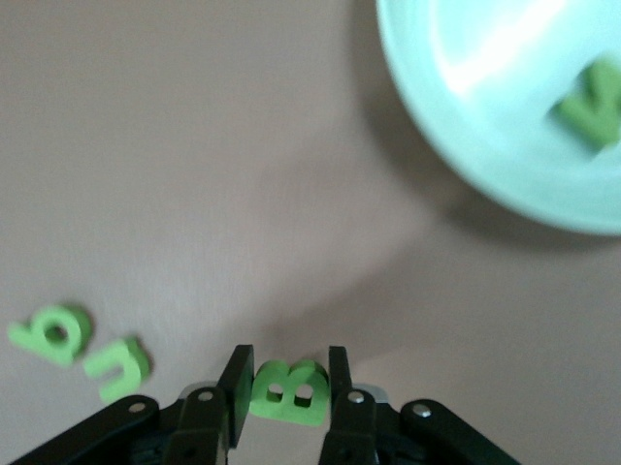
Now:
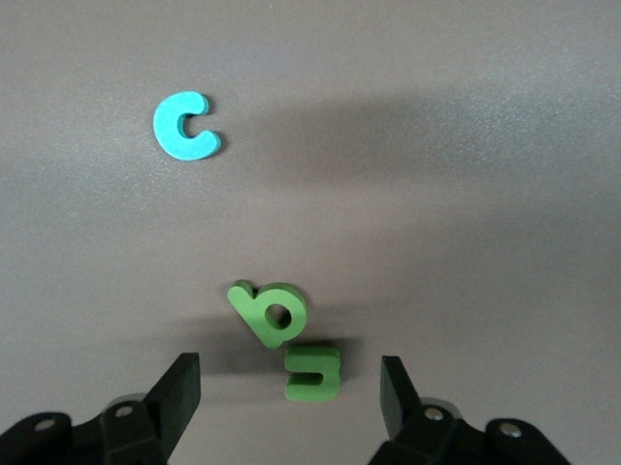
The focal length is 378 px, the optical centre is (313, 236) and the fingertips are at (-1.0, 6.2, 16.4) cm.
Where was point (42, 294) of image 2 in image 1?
out of view
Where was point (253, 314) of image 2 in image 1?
[37, 345]
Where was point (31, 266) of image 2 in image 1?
out of view
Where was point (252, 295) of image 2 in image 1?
[29, 330]
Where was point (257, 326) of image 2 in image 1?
[45, 354]
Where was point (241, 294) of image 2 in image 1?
[20, 334]
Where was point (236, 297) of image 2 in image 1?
[17, 339]
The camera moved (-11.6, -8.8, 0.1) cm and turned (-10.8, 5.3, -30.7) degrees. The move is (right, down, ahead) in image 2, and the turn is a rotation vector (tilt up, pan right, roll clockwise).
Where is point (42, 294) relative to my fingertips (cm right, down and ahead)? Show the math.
Match in image 1: out of view, so can't triangulate
Estimated depth ≈ 15.9 cm
Right of the camera ≈ -11.6 cm
Down from the camera ≈ 2.5 cm
From the fingertips = (right, down, depth) - fingertips = (-11.6, 2.5, 15.9) - (-1.0, 6.2, 16.4) = (-10.6, -3.7, -0.5) cm
Would the fingertips close on that exact spot? no
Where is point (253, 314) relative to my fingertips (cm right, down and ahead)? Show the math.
Match in image 1: (37, 345)
Lens distortion: small
With the camera's turn undone = (37, 345) rotated by (10.8, -5.3, 30.7) degrees = (-19, 104)
Disparity in x = -19 - 253 = -272 px
Pixels from centre = -19 - 313 = -332 px
Depth = (focal length * move right - pixels from centre * move ahead) / disparity = (378 * (-11.6) - (-332) * 0.1) / (-272) = (-4384.8 - (-33.2)) / (-272) = -4351.6 / (-272) = 16.0 cm
Right of the camera = (x - centre x) * depth / focal length = (253 - 313) * 16.0 / 378 = -2.5 cm
Down from the camera = (y - centre y) * depth / focal length = (314 - 236) * 16.0 / 378 = 3.3 cm
From the fingertips = (right, down, depth) - fingertips = (-2.5, 3.3, 16.0) - (-1.0, 6.2, 16.4) = (-1.5, -2.9, -0.4) cm
Would the fingertips close on that exact spot? no
